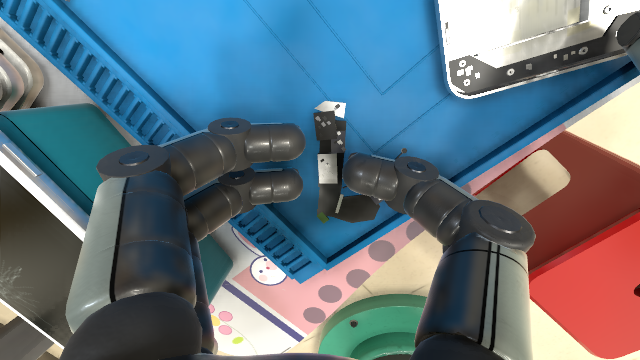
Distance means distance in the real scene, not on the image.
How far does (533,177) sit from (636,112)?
20.5cm

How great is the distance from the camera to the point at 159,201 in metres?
0.06

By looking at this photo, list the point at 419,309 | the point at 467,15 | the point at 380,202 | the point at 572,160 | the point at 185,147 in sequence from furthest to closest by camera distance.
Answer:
the point at 419,309 → the point at 572,160 → the point at 380,202 → the point at 467,15 → the point at 185,147

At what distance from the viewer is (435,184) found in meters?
0.09

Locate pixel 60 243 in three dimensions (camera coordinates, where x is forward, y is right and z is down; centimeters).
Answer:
(10.0, -10.4, 2.5)

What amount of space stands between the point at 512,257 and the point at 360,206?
7.7 centimetres

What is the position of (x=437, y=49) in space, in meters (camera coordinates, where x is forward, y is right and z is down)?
(0.106, 0.050, -0.056)

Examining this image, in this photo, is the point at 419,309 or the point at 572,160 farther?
the point at 419,309

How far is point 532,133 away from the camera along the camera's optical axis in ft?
0.36

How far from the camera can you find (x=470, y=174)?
0.393 ft

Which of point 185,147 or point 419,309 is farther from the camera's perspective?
point 419,309

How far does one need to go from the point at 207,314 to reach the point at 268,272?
106 millimetres

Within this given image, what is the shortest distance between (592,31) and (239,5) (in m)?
0.14

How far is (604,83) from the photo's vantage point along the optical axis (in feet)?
0.33

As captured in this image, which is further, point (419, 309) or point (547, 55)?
point (419, 309)

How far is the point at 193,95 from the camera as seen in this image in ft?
0.41

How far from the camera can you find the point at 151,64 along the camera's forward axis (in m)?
0.12

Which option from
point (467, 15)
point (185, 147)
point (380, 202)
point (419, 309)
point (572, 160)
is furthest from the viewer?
point (419, 309)

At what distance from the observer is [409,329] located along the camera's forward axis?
727 millimetres

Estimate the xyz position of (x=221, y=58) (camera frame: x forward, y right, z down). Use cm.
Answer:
(11.7, -4.6, -5.7)

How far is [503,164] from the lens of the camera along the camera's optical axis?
0.12 metres

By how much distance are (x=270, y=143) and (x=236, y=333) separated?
17.6 centimetres

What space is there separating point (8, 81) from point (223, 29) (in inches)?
4.36
